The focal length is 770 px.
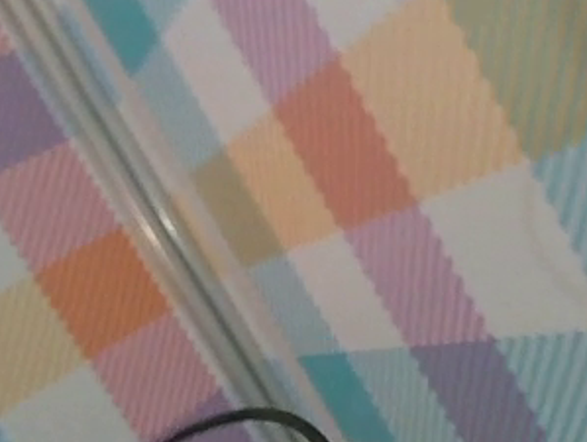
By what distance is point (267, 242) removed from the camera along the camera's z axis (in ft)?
1.93

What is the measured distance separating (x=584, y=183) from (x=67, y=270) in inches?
19.22

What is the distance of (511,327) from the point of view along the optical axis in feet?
1.32

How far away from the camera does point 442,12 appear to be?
0.34 m

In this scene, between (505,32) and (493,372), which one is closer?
(505,32)

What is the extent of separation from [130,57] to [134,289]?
20.7 centimetres

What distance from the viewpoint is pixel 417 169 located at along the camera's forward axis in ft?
1.33

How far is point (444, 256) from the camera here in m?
0.42

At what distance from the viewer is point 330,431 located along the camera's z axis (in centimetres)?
67.1

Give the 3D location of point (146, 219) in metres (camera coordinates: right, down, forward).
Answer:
(-0.131, -0.001, 0.708)

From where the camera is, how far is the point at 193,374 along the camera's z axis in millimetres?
712

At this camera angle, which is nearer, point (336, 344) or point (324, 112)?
point (324, 112)

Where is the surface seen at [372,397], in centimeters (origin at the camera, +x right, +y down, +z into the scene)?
(6.0, 13.5, 57.8)

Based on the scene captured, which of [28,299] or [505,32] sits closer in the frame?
[505,32]

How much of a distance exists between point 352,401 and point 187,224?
0.719 ft

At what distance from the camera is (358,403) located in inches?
23.56

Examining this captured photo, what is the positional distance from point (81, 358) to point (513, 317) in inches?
16.25

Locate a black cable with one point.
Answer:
(254,415)
